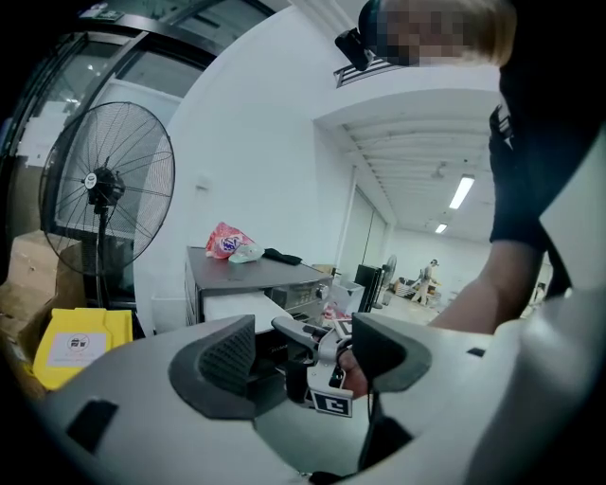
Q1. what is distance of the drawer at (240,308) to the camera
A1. 32 cm

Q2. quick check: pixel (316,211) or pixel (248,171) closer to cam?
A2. pixel (248,171)

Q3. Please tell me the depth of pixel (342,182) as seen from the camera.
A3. 213 cm

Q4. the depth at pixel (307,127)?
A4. 140 cm

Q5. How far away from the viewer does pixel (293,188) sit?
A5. 143 cm

